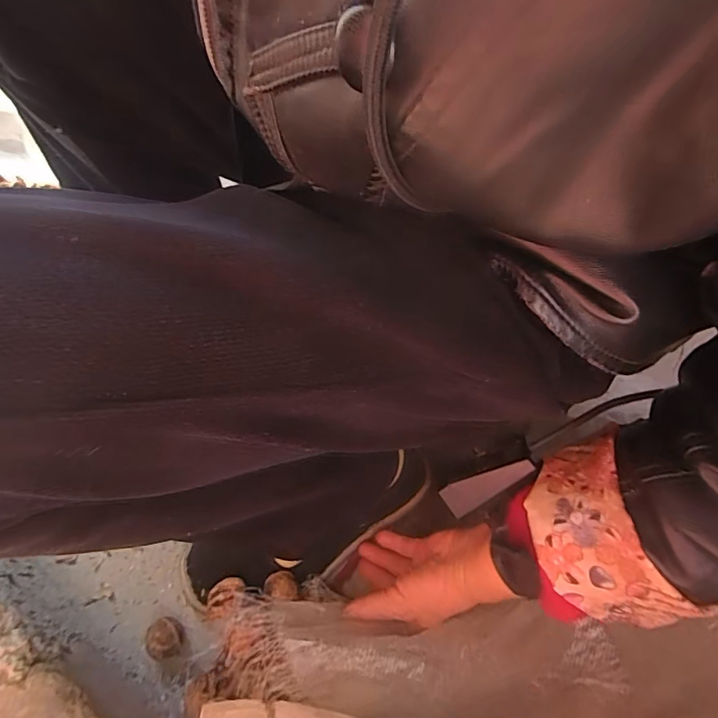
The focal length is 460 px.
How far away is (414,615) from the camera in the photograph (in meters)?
0.33

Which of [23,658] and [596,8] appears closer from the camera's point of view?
[596,8]

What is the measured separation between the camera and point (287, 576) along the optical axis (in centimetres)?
39.8

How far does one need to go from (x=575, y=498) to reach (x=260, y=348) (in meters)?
0.19

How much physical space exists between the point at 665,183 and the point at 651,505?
0.18 m

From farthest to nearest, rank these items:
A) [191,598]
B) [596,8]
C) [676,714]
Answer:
1. [191,598]
2. [676,714]
3. [596,8]

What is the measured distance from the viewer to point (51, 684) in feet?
0.93

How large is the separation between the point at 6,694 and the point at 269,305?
0.918ft

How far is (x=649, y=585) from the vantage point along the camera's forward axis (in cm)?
22.8

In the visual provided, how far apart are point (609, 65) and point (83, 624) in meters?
0.52

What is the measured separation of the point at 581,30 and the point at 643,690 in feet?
1.39

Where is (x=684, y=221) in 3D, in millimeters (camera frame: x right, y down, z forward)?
(77, -33, 105)

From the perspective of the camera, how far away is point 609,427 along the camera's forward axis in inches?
10.76

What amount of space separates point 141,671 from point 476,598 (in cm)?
27.4

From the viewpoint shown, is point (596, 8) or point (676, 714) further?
point (676, 714)

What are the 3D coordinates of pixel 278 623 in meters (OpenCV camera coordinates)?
(-0.058, 0.191, 0.353)

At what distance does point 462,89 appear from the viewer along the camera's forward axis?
0.337 ft

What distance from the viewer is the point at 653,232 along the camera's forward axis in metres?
0.11

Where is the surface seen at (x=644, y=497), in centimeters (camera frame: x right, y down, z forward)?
(14.3, 6.8, 23.2)

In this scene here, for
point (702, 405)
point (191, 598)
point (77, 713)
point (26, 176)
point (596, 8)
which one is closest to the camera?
point (596, 8)

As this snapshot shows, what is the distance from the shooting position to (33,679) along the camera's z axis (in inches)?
11.14

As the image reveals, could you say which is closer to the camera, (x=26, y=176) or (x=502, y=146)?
(x=502, y=146)

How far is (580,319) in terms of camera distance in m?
0.18
